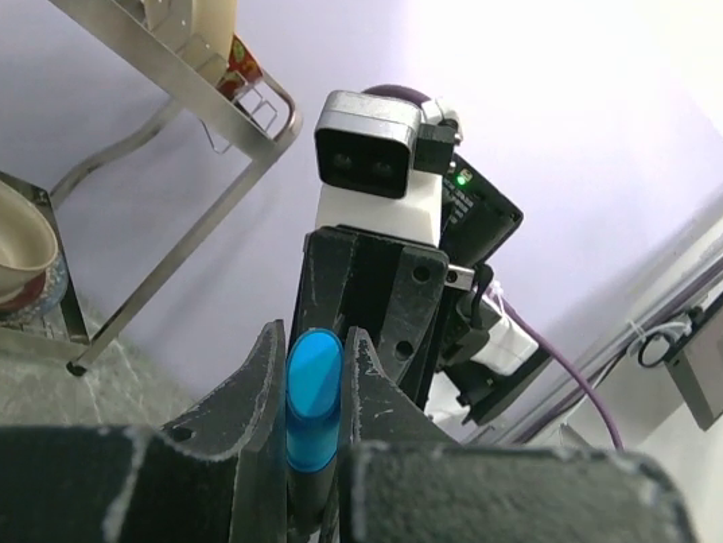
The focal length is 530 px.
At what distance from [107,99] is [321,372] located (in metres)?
0.800

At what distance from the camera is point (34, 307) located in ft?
1.894

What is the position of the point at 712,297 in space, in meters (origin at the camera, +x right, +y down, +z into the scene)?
(0.501, 0.037, 0.759)

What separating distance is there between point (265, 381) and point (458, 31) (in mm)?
760

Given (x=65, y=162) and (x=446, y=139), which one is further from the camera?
(x=65, y=162)

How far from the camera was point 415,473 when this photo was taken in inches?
1.27

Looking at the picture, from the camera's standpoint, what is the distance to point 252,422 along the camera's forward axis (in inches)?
3.14

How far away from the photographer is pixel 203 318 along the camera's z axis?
2.680ft

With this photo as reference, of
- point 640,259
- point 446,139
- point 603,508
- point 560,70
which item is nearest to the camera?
point 603,508

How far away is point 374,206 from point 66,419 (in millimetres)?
489

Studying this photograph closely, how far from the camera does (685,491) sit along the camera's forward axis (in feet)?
3.063

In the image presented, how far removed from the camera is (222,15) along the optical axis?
1.580 ft

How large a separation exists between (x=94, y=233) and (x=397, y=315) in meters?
0.722

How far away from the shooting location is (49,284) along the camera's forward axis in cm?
62.8

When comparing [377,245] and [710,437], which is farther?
[710,437]

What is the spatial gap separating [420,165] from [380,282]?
55 millimetres

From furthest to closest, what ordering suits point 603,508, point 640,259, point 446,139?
1. point 640,259
2. point 446,139
3. point 603,508

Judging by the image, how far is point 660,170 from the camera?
79.0 centimetres

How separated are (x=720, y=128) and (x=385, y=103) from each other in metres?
0.774

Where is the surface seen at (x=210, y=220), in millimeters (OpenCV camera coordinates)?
(-170, -58, 592)

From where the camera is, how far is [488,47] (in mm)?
754

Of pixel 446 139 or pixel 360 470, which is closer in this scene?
pixel 360 470

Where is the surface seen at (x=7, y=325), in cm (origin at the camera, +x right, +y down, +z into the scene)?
(-37.3, 5.7, 53.8)
